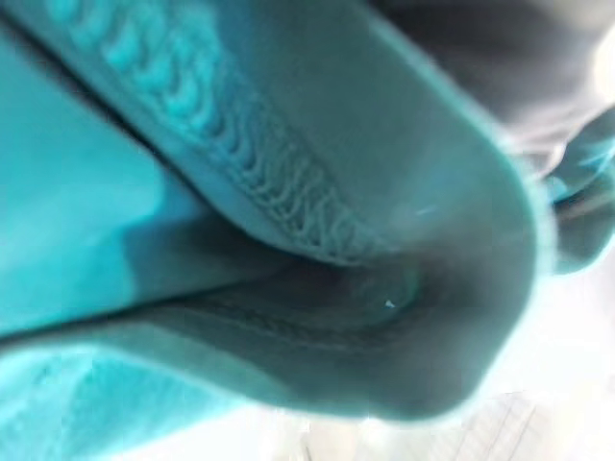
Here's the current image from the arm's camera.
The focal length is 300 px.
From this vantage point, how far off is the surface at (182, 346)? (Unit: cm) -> Around 6.1cm
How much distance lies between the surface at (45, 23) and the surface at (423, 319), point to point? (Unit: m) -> Around 0.086m
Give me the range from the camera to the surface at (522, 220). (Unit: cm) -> Around 4.8cm
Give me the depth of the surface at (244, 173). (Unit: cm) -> Around 6.2cm
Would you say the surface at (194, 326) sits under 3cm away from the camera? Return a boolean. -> False
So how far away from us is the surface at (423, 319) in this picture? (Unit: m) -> Around 0.065m
